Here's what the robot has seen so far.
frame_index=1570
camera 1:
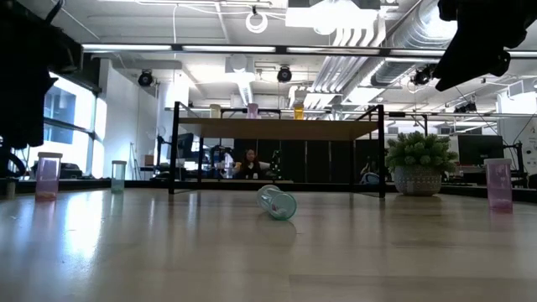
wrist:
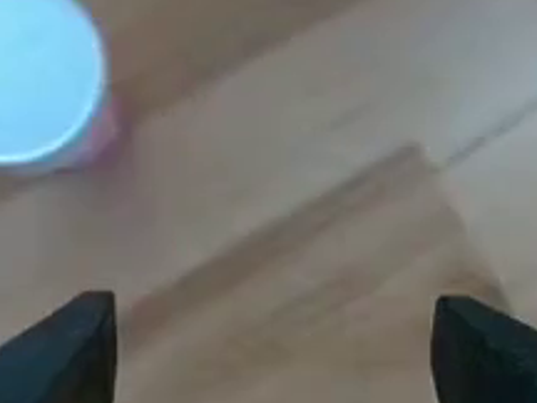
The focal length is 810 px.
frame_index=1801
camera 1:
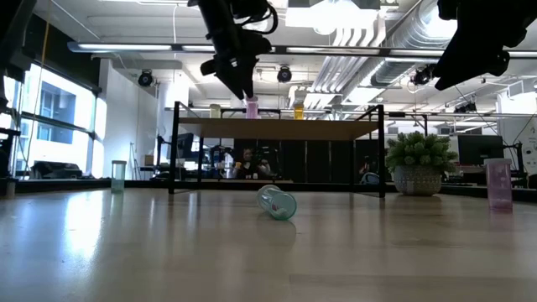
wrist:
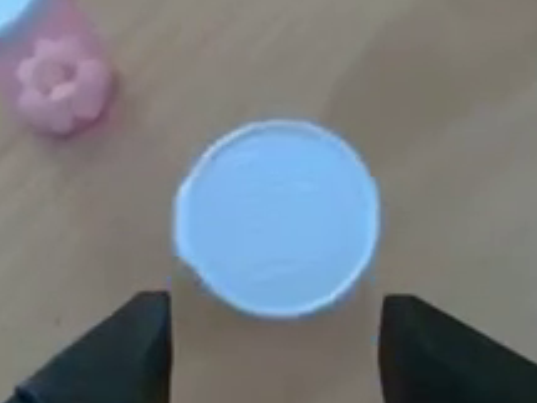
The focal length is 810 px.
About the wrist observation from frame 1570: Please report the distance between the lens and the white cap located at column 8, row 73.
112 millimeters
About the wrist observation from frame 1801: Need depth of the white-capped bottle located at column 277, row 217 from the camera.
107 millimeters
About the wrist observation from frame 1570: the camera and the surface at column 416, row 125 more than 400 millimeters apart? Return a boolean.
false
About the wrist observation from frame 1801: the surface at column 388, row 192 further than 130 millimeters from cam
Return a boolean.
true
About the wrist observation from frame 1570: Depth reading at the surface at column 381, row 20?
175 millimeters
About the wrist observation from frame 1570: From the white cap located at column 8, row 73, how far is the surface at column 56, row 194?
61 millimeters
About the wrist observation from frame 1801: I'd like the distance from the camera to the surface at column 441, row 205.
167 millimeters
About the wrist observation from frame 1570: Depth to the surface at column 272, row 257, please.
174 millimeters
